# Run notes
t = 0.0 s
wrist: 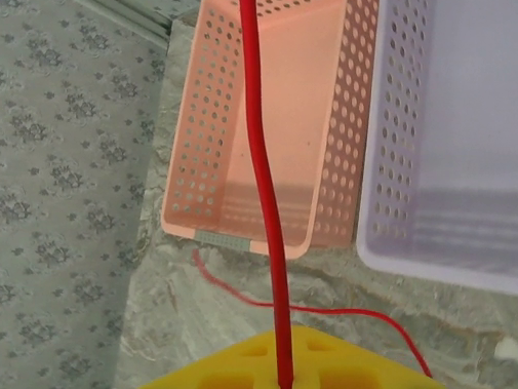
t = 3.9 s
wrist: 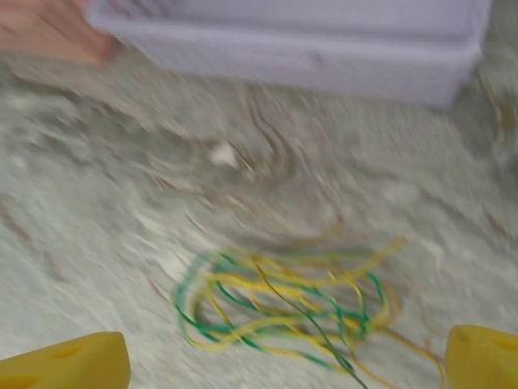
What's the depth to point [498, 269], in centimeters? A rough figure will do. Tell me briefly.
Looks like 23 centimetres.
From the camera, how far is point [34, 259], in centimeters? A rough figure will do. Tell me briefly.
Close to 34 centimetres.
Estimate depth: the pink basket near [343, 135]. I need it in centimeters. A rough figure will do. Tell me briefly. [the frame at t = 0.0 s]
Maybe 35 centimetres.
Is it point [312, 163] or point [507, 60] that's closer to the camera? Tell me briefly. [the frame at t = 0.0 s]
Point [507, 60], it seems.
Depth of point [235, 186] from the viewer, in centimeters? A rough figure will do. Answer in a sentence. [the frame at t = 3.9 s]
That's 30 centimetres.
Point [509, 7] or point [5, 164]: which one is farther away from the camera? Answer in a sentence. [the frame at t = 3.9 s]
Point [5, 164] is further.
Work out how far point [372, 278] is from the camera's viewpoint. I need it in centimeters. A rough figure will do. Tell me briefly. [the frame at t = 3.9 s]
24 centimetres, roughly.
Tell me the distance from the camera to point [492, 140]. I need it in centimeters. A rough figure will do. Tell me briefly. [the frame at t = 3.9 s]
25 centimetres or so.
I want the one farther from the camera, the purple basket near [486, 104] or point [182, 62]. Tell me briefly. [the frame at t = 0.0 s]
Looks like point [182, 62].
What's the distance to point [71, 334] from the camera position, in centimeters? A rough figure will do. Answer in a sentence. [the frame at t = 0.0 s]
It's about 64 centimetres away.
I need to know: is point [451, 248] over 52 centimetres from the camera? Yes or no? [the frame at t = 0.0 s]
no
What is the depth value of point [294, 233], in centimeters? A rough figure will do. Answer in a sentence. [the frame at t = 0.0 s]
The camera is 43 centimetres from point [294, 233].
